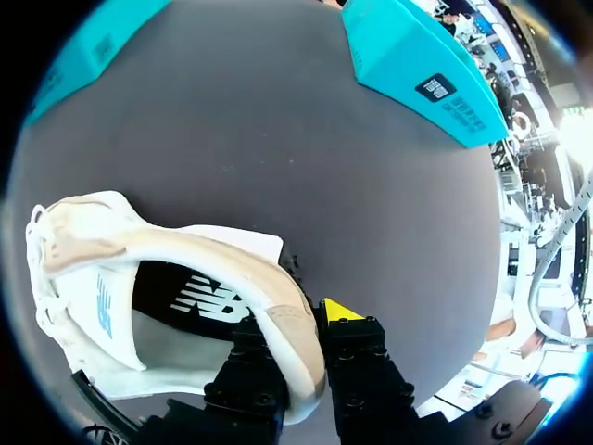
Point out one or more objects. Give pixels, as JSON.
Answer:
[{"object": "shoe", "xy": [185, 278]}]

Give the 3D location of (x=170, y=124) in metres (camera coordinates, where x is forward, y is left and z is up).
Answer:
(0.136, 0.139, 0.103)

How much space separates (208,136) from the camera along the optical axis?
0.152 m

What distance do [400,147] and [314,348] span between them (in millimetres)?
268

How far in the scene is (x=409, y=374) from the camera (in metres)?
0.241

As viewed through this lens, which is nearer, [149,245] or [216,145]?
[149,245]

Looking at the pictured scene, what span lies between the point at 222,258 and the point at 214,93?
0.615 feet

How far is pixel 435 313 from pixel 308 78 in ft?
1.337

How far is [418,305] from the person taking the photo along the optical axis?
0.243 meters

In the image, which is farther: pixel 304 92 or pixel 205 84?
pixel 304 92

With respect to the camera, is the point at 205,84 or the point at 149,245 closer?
the point at 149,245

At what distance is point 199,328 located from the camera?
106 millimetres

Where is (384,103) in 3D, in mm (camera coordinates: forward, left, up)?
(236, -113, 189)

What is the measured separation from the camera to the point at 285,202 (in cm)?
17.8

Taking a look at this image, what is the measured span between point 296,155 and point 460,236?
336 mm

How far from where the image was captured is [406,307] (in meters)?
0.232

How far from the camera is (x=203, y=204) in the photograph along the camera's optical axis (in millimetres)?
151

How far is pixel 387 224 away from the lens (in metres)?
0.221
